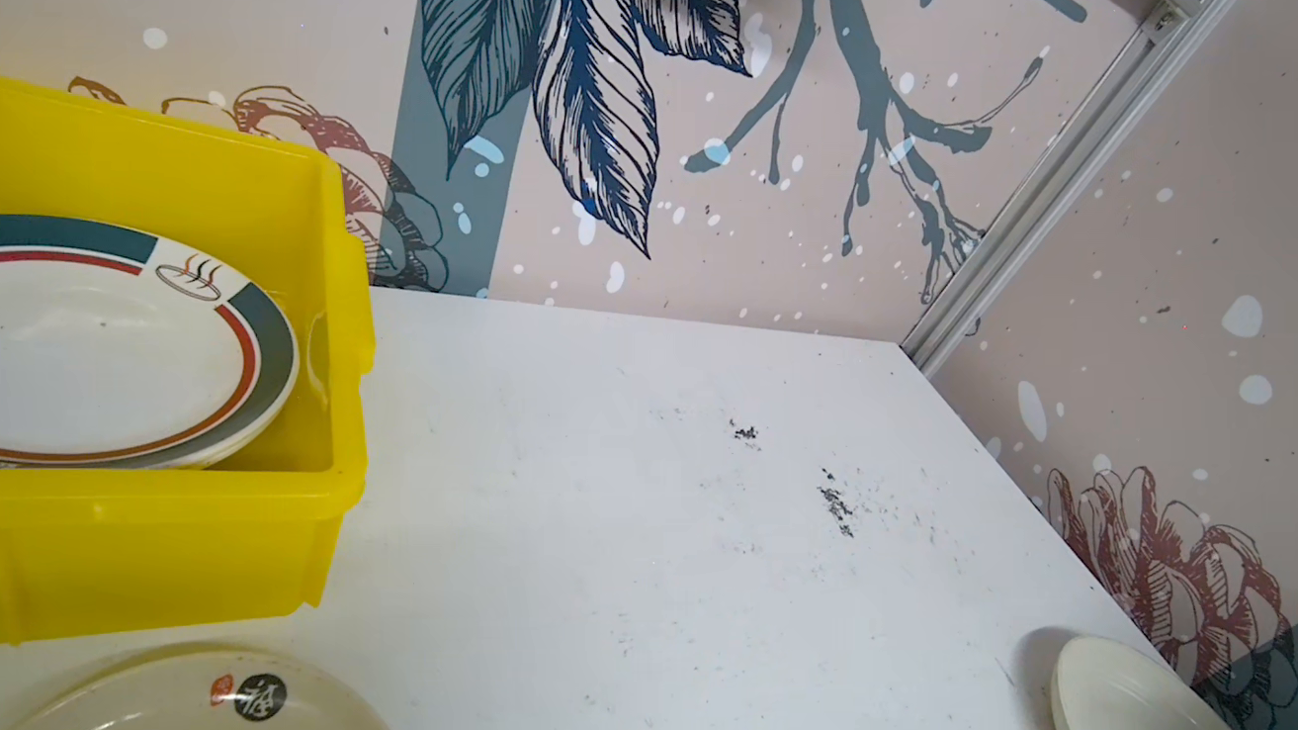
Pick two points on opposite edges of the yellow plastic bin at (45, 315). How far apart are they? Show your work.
True span ~ 24.4 cm
Edge pixels: (45, 89), (45, 637)
Apparent span = 637 - 89 = 548 px
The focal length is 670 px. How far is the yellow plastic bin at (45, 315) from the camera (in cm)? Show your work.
Depth = focal length * true span / apparent span = 670 * 24.4 / 548 = 29.8 cm
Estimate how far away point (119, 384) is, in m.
0.299
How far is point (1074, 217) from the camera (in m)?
0.718
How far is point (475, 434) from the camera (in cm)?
42.7
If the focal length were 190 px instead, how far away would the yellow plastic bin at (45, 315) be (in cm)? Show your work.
Depth = focal length * true span / apparent span = 190 * 24.4 / 548 = 8.5 cm
